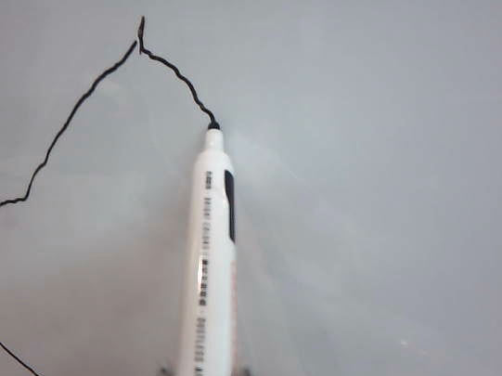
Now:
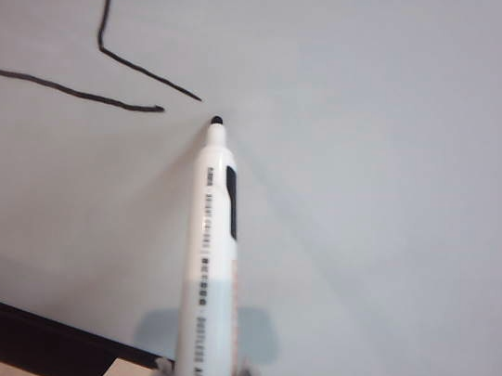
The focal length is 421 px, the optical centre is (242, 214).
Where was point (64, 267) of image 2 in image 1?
out of view
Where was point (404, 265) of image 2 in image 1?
out of view
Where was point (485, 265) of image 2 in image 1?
out of view
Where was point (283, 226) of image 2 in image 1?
out of view
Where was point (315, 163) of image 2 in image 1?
out of view
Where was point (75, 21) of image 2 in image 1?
out of view
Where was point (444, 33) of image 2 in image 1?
out of view
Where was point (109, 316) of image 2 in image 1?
out of view
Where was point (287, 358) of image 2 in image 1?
out of view
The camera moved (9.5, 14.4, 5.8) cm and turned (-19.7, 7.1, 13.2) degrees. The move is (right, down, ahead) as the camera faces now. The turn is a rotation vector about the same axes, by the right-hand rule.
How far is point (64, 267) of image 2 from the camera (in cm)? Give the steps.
In image 1: out of view, so can't triangulate
Depth by eye ~ 25.2 cm
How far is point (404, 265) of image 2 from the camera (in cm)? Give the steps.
In image 1: out of view, so can't triangulate
Depth by eye ~ 18.3 cm
